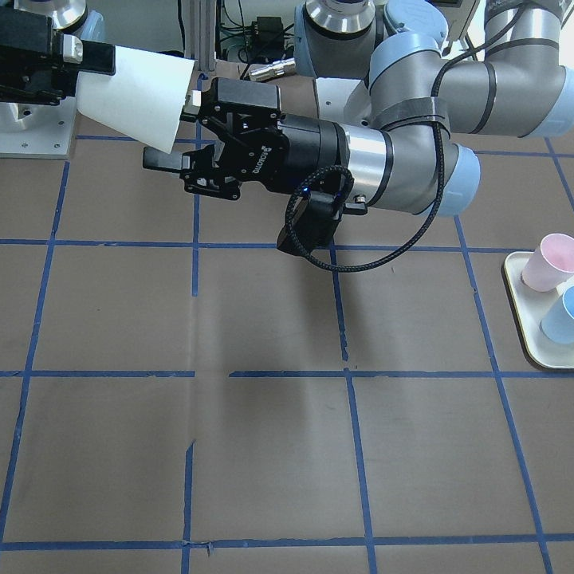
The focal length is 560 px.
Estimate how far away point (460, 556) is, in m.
0.742
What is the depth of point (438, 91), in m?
0.565
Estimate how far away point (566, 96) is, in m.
0.575
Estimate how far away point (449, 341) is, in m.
0.903
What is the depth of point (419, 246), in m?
0.999
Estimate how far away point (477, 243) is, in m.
1.002
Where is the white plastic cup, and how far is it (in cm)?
(144, 97), 43.9 cm
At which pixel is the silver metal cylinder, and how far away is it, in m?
(277, 68), 1.177 m
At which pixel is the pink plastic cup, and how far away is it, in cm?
(558, 257), 93.9 cm
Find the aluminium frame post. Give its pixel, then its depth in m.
(199, 14), 1.085 m
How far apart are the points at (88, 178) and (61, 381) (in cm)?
39.7
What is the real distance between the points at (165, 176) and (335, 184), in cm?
56.8
